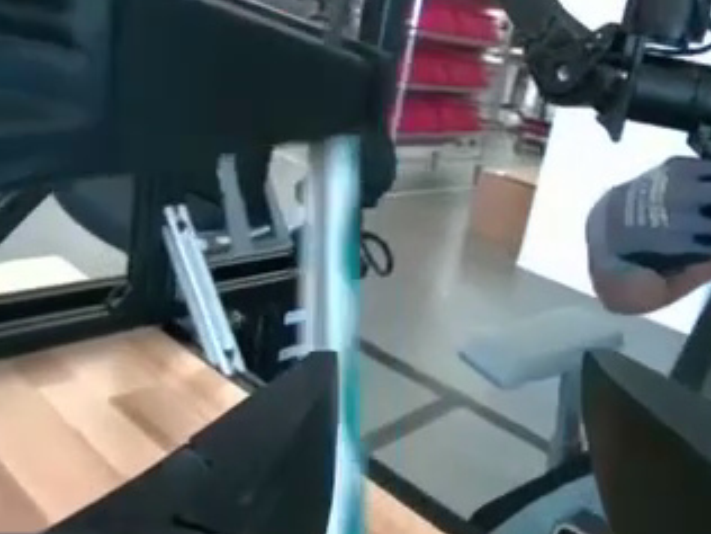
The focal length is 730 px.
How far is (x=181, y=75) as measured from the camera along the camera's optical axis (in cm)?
10.7

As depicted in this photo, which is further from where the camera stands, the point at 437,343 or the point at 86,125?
the point at 437,343

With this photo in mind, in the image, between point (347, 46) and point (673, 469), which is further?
point (347, 46)

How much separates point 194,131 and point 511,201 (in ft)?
12.403

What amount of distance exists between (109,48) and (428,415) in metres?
2.180

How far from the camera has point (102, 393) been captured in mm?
560

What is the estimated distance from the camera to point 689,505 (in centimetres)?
7.4

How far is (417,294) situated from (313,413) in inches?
119.89

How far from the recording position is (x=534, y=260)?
139.24 inches

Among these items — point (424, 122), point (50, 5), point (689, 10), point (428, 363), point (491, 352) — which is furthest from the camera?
point (424, 122)

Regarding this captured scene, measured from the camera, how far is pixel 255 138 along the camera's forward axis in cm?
11.1

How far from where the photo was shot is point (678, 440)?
0.245 feet

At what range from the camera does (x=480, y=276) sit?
3486mm

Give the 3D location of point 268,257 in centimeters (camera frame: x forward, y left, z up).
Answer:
(82.4, 9.5, 1.0)

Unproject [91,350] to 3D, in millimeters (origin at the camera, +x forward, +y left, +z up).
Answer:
(615, 217, -68)

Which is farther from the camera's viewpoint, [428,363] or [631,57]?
[428,363]

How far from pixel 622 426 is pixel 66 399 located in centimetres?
51.9

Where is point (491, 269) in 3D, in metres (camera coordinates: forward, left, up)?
(3.628, -0.689, -0.010)

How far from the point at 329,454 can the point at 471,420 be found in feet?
7.234

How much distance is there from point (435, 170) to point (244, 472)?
207.73 inches

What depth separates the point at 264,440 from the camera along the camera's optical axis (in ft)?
0.246

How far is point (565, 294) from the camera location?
343.4 centimetres

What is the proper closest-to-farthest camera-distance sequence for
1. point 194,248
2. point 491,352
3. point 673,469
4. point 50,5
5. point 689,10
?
point 673,469 → point 50,5 → point 689,10 → point 194,248 → point 491,352
